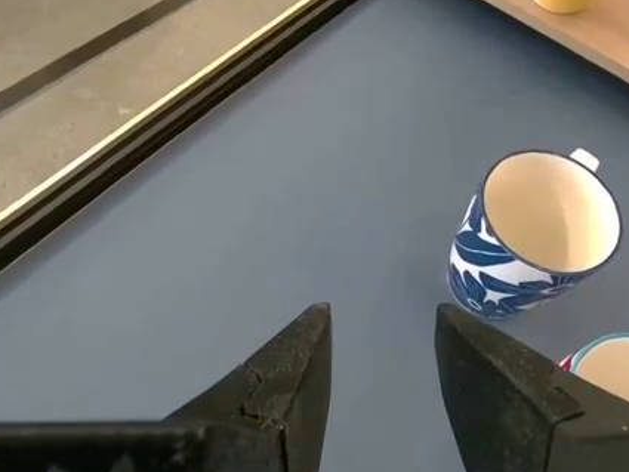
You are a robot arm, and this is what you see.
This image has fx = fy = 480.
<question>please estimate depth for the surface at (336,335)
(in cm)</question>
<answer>33.8 cm.</answer>
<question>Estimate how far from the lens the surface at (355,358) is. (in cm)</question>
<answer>33.1 cm.</answer>
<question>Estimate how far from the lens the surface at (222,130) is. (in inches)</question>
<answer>16.3 in.</answer>
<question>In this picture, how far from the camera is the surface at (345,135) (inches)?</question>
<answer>16.4 in.</answer>
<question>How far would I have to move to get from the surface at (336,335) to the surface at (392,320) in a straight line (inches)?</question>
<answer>1.7 in.</answer>
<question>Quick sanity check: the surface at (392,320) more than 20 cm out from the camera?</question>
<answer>Yes.</answer>
